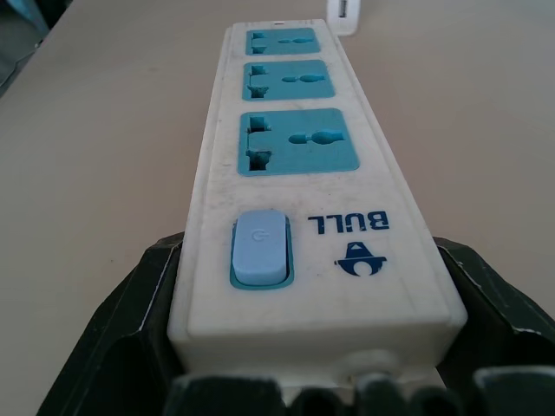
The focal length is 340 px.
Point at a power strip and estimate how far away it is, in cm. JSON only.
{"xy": [315, 281], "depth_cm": 6.6}
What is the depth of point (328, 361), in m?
0.067
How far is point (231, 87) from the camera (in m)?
0.123
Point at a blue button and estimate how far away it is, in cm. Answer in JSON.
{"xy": [258, 262], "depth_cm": 6.6}
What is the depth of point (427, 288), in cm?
6.5
